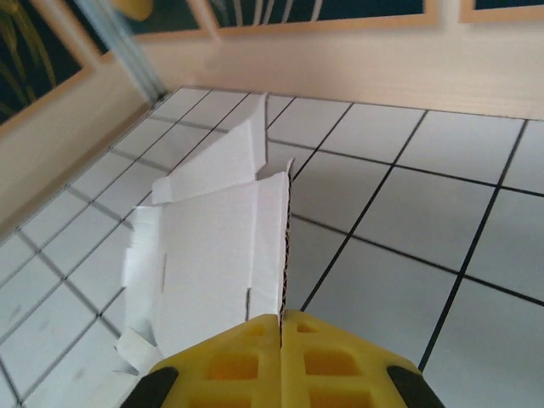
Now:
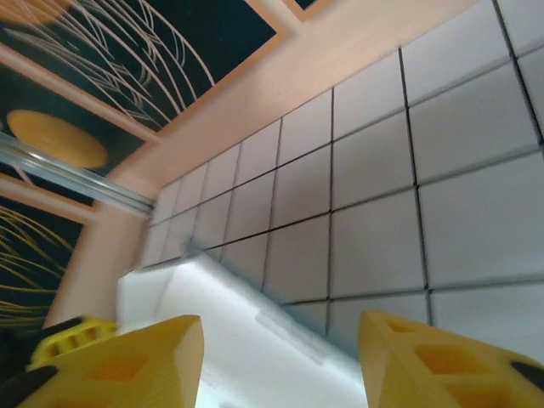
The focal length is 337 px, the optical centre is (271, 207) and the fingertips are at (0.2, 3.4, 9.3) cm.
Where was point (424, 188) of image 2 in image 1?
[467, 281]
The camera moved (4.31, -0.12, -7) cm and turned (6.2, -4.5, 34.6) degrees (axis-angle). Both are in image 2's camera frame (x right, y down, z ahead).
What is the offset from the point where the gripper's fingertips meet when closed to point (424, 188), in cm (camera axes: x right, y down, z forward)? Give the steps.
Same point in image 1: (467, 281)
Lens distortion: small
With the camera's turn undone = (467, 281) rotated by (-6.2, 4.5, -34.6) degrees = (524, 181)
Disparity in x = 524 - 424 = 100 px
Pixels from centre = 524 - 271 = 253 px
Depth = (focal length * move right - pixels from centre * move ahead) / disparity = (337 * 4.31 - 253 * (-7)) / 100 = (1452.47 - (-1771)) / 100 = 3223.47 / 100 = 32.2 cm
Right of the camera = (x - centre x) * depth / focal length = (424 - 271) * 32.2 / 337 = 14.6 cm
Down from the camera = (y - centre y) * depth / focal length = (188 - 207) * 32.2 / 337 = -1.8 cm
From the fingertips = (right, down, depth) - fingertips = (14.6, -1.8, 32.2) - (0.2, 3.4, 9.3) = (14.4, -5.2, 22.9) cm
Is that point where the fingertips would close? no
